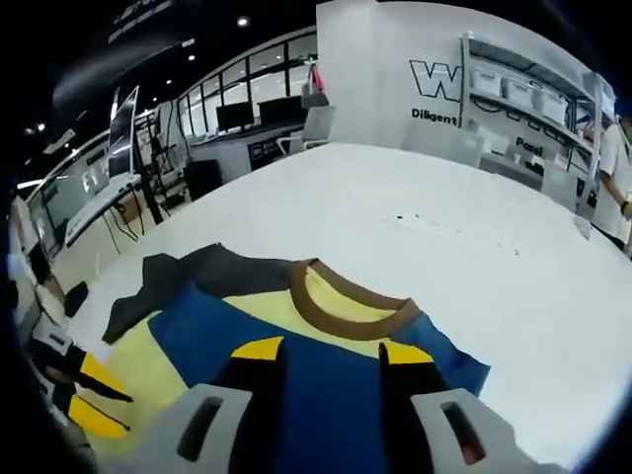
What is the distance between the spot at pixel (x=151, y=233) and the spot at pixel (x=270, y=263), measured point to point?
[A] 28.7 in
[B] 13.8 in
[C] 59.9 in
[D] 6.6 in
B
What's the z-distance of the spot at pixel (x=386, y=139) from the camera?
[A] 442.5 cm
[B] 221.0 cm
B
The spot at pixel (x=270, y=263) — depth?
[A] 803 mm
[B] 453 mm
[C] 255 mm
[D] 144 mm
C
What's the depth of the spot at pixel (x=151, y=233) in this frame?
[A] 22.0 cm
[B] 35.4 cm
B
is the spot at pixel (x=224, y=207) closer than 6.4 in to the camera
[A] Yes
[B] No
B
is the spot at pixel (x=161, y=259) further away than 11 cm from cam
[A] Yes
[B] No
A
